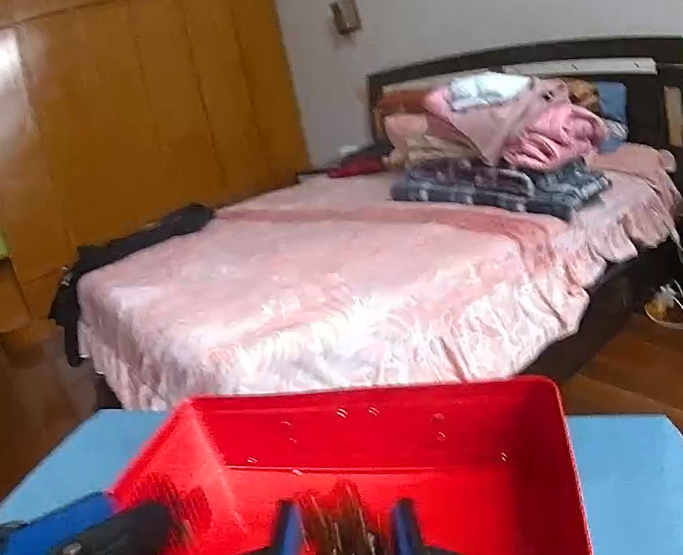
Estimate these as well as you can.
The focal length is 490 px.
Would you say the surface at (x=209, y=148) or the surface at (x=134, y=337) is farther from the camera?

It's the surface at (x=209, y=148).

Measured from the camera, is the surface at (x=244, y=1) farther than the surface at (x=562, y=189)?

yes

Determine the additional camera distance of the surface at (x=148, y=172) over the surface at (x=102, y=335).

The gap is 1.74 m.

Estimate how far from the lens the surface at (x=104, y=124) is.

The camera is 2.78 m from the surface at (x=104, y=124).

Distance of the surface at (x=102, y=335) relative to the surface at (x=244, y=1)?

Around 2.98 m, point to point.

